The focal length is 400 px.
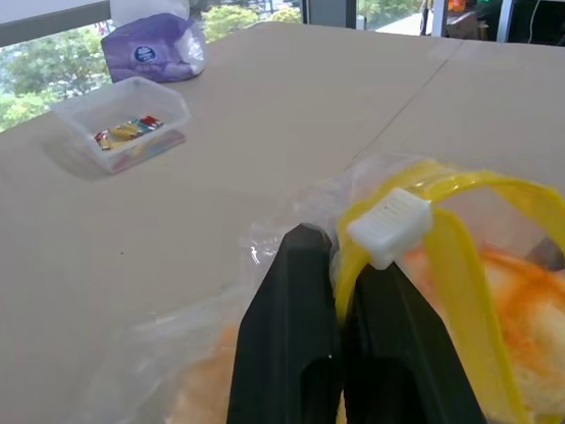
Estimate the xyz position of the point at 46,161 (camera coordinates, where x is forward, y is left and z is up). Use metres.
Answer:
(0.394, 0.232, 0.050)

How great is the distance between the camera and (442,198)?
78mm

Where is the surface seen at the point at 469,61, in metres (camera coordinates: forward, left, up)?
(0.535, -0.253, 0.204)

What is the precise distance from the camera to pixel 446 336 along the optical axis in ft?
0.208

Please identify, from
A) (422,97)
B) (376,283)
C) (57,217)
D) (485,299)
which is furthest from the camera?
(422,97)

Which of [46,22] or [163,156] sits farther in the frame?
[46,22]

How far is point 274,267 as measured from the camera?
0.237 ft

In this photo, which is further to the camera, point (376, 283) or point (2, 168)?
point (2, 168)

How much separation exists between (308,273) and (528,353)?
0.087m

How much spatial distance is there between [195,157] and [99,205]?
9.6 cm

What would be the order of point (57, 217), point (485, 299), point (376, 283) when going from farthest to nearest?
point (57, 217)
point (485, 299)
point (376, 283)

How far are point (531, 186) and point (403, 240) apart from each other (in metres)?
0.061

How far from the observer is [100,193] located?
1.136ft

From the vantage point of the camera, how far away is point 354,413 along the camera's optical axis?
0.067 m

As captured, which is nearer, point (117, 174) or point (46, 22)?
point (117, 174)

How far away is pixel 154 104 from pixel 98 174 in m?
0.102

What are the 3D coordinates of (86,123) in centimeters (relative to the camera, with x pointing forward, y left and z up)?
(40.9, 20.1, 9.0)

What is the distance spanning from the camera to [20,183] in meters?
0.366

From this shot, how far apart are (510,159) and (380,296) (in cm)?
33.1

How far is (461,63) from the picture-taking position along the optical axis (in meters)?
0.529

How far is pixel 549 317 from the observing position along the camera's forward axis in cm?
11.6

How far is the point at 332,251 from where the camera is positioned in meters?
0.072

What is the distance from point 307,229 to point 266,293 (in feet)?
0.058
